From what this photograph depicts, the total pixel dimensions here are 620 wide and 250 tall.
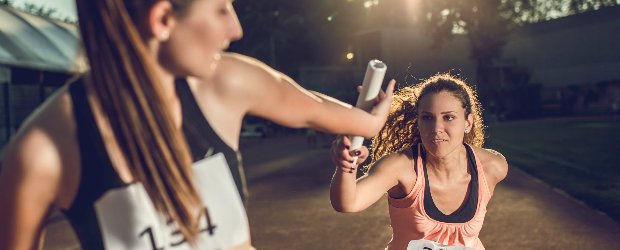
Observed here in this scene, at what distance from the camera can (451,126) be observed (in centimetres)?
264

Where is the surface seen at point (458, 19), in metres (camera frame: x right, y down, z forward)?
(13.32, -9.49, 39.66)

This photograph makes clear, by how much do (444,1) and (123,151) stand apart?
41863 mm

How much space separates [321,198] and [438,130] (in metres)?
5.78

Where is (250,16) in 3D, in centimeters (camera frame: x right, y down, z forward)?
(-414, -751, 3061)

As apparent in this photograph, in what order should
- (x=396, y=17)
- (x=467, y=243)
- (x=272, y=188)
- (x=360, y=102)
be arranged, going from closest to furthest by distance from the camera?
(x=360, y=102) → (x=467, y=243) → (x=272, y=188) → (x=396, y=17)

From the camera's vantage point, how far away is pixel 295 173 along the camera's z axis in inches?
440

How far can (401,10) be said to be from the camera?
40.6 metres

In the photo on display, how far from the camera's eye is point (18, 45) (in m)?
12.4

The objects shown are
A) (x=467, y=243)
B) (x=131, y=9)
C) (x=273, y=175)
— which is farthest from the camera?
(x=273, y=175)

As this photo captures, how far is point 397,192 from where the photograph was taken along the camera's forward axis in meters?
2.65

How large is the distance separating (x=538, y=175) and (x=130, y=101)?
1063cm

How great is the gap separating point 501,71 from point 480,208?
44.2m

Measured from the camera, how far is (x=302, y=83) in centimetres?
3319

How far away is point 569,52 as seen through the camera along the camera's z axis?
40594mm

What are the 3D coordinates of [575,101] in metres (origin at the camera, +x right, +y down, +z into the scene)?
(21.61, -1.94, 35.94)

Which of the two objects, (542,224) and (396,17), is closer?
(542,224)

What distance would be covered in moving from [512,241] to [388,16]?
3590 cm

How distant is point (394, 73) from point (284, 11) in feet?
34.7

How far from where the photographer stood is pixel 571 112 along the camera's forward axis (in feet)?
117

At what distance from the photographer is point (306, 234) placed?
6.01 metres

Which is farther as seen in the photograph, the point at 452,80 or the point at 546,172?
the point at 546,172

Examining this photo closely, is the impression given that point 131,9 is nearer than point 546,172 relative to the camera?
Yes
